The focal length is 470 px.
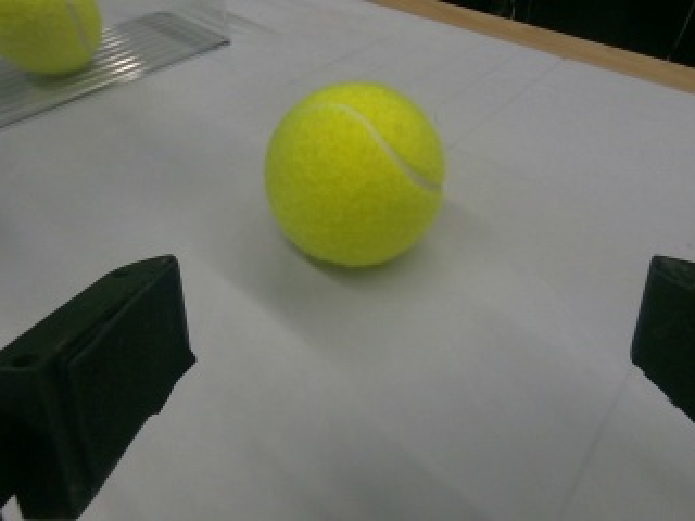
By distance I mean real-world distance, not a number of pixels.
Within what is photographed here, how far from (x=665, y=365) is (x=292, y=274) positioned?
0.431 feet

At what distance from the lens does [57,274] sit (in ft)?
0.62

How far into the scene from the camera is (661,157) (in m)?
0.24

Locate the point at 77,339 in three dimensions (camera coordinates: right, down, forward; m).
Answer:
(-0.036, 0.010, 0.064)

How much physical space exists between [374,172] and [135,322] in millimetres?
89

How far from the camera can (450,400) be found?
0.481ft

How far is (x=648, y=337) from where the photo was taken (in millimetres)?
85

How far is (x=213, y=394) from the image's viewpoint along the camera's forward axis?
0.15m

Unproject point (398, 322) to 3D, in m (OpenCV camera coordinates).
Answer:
(0.019, 0.022, 0.169)

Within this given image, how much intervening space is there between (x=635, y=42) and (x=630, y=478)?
5.215ft

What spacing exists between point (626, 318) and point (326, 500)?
0.12 metres

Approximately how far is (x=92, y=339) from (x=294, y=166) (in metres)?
0.10

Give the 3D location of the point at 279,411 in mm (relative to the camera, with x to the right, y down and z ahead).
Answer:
(-21, 47, 147)

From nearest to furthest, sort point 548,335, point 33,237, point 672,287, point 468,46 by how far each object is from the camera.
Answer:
point 672,287 → point 548,335 → point 33,237 → point 468,46

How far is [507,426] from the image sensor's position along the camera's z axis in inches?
5.51

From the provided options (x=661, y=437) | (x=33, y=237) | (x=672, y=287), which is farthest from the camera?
(x=33, y=237)

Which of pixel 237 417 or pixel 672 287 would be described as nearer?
pixel 672 287

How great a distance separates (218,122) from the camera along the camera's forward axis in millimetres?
269

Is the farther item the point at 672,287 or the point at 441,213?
the point at 441,213

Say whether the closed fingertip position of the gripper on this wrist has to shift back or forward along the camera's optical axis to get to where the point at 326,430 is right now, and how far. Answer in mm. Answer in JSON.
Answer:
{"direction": "forward", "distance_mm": 30}

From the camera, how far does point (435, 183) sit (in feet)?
0.52

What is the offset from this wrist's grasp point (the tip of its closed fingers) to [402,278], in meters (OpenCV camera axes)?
(0.007, 0.001, 0.071)

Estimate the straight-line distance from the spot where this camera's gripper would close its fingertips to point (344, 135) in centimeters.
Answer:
5.7

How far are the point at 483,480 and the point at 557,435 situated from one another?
0.03 metres

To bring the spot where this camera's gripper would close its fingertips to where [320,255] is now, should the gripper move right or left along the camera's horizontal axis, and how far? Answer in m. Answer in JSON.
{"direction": "left", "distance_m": 0.024}

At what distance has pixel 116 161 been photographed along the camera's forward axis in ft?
0.80

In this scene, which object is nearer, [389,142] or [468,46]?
[389,142]
